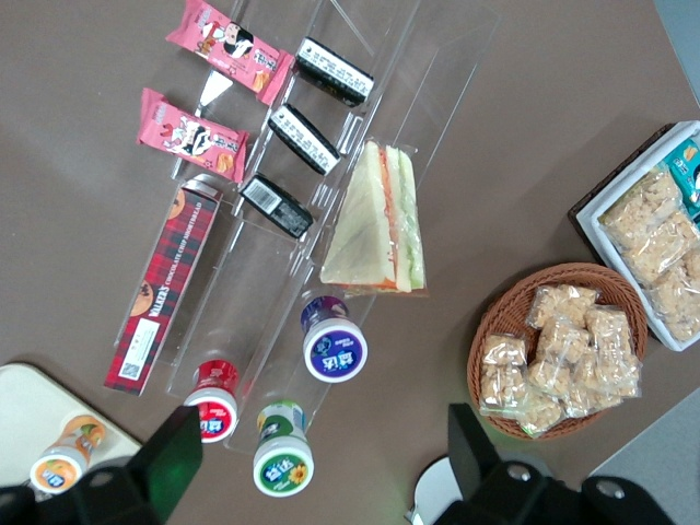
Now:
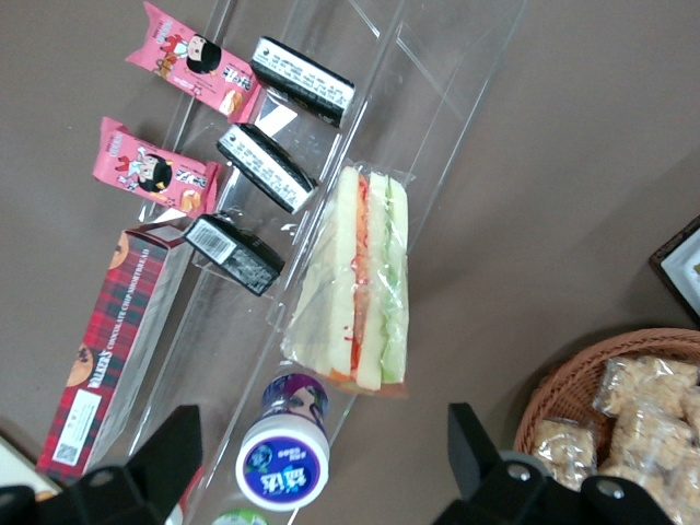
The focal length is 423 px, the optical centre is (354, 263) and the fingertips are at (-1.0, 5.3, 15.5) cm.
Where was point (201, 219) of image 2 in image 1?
[255, 179]
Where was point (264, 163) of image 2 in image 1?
[304, 136]
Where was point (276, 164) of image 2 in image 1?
[314, 137]
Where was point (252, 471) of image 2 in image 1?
[316, 356]
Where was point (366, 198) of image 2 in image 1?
[386, 165]
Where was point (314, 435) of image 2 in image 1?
[357, 330]
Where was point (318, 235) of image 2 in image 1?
[348, 192]
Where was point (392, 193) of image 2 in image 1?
[402, 161]
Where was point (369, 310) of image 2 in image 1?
[399, 242]
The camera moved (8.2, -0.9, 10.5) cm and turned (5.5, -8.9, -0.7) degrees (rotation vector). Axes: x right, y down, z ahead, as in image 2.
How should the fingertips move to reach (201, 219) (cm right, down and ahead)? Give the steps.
Same point in image 1: (255, 179)
Lens distortion: small
Without the rotation = (255, 179) rotated by (-5.5, 8.9, 0.7) degrees = (324, 221)
Parallax in x = 324 - 201 = 123 px
Pixels from centre = 324 - 354 = -30 px
Depth = (focal length * move right - pixels from centre * move ahead) / parallax = (423 * 8.2 - (-30) * 10.5) / 123 = (3468.6 - (-315)) / 123 = 3783.6 / 123 = 30.8 cm
Right of the camera = (x - centre x) * depth / focal length = (201 - 354) * 30.8 / 423 = -11.1 cm
Down from the camera = (y - centre y) * depth / focal length = (219 - 263) * 30.8 / 423 = -3.2 cm
From the fingertips = (right, down, depth) - fingertips = (-11.1, -3.2, 30.8) - (-1.0, 5.3, 15.5) = (-10.1, -8.5, 15.3) cm
Between the fingers? no
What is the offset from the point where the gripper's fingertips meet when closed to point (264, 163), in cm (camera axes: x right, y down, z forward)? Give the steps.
Same point in image 1: (304, 136)
Lens distortion: small
Without the rotation = (304, 136) rotated by (-5.5, 8.9, 0.7) degrees = (372, 180)
Parallax in x = 372 - 264 = 108 px
Pixels from centre = 372 - 354 = 18 px
Depth = (focal length * move right - pixels from centre * move ahead) / parallax = (423 * 8.2 - 18 * 10.5) / 108 = (3468.6 - 189) / 108 = 3279.6 / 108 = 30.4 cm
Right of the camera = (x - centre x) * depth / focal length = (264 - 354) * 30.4 / 423 = -6.5 cm
Down from the camera = (y - centre y) * depth / focal length = (163 - 263) * 30.4 / 423 = -7.2 cm
From the fingertips = (right, down, depth) - fingertips = (-6.5, -7.2, 30.4) - (-1.0, 5.3, 15.5) = (-5.5, -12.5, 14.9) cm
Between the fingers? no
